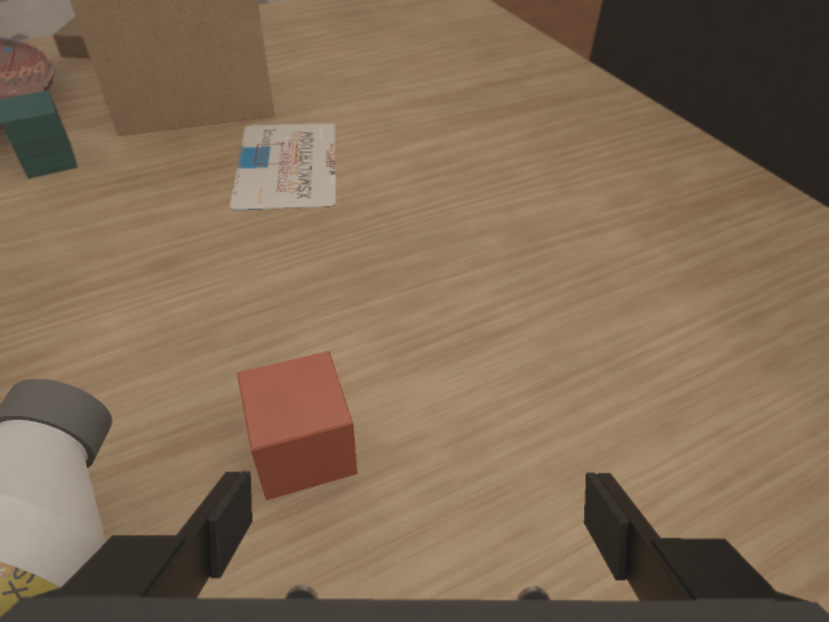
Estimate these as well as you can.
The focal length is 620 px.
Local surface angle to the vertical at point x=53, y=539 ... 30°
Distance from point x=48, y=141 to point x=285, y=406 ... 233 millimeters
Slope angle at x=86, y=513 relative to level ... 78°
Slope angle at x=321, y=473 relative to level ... 90°
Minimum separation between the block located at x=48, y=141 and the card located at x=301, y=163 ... 87 millimeters
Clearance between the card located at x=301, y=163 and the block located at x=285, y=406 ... 125 millimeters
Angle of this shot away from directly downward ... 45°
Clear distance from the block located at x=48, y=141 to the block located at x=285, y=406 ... 209 millimeters
